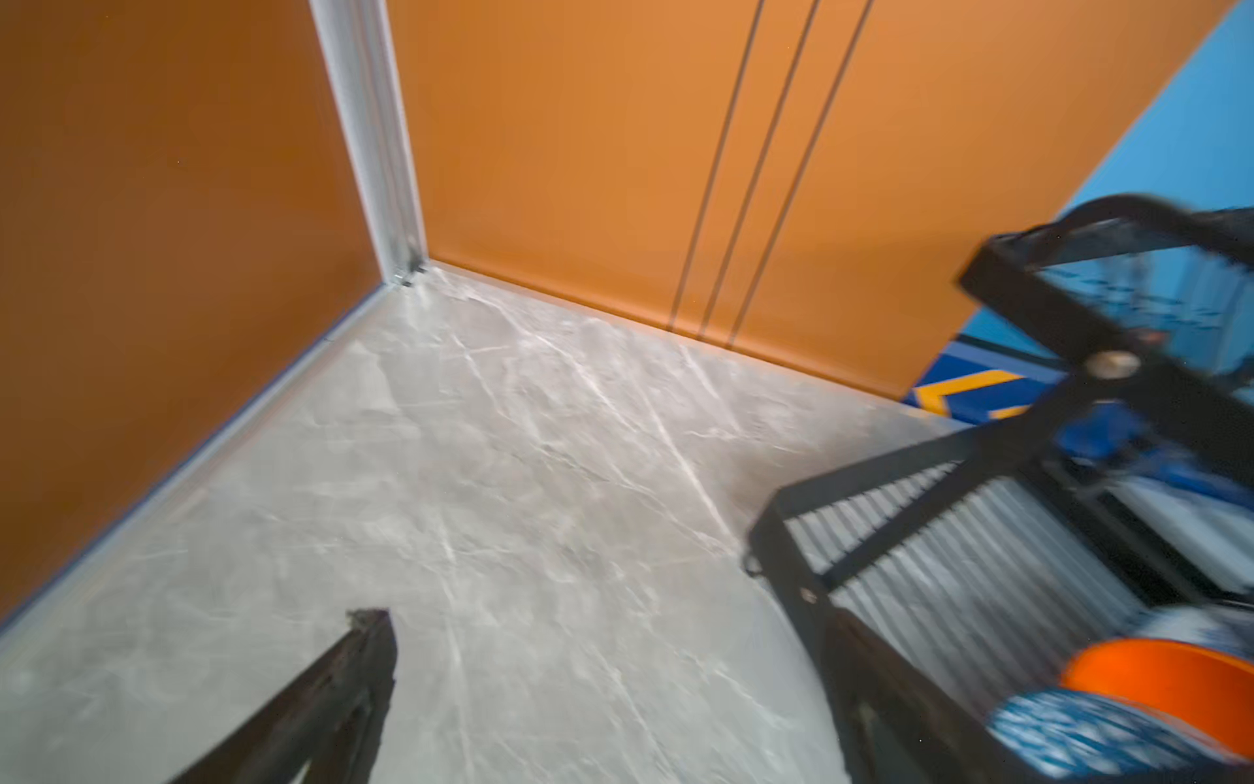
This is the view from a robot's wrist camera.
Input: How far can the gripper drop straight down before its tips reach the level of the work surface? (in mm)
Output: Around 209mm
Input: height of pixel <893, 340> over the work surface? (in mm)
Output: Around 51mm
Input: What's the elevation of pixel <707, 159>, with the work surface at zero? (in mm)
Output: Around 167mm
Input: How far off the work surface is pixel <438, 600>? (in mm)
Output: Around 0mm
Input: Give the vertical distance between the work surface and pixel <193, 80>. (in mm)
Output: Around 193mm
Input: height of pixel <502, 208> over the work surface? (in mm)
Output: Around 69mm
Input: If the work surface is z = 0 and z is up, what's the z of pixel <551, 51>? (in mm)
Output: Around 216mm
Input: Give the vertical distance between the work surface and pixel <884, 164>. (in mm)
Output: Around 197mm
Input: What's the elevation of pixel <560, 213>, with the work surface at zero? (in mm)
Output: Around 81mm
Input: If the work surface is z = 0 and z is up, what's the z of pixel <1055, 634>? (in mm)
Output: Around 0mm
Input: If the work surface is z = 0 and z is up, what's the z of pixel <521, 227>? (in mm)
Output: Around 53mm
